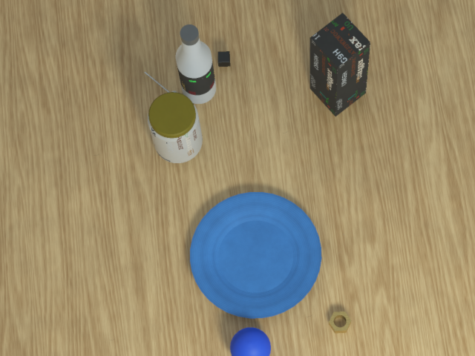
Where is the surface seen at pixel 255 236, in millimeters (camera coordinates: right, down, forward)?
(31, 100, 2574)

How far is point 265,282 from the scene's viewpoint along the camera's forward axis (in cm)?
254.7

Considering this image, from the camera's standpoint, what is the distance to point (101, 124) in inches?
104.69

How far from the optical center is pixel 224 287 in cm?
254.3

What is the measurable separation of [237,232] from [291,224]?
9.3 cm

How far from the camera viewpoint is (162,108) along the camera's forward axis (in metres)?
2.522

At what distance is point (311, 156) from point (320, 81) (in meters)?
0.134

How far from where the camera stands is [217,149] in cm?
263.4

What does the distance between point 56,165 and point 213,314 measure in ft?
1.258

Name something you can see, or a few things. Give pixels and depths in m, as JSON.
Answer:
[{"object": "plate", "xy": [255, 255], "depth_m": 2.563}, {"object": "box", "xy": [339, 64], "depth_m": 2.442}]

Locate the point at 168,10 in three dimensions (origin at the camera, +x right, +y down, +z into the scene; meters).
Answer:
(-0.124, -0.299, 2.726)

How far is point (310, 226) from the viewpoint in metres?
2.563

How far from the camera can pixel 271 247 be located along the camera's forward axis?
2567 millimetres

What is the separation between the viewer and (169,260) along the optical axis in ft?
8.436

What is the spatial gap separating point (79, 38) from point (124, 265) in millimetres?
431
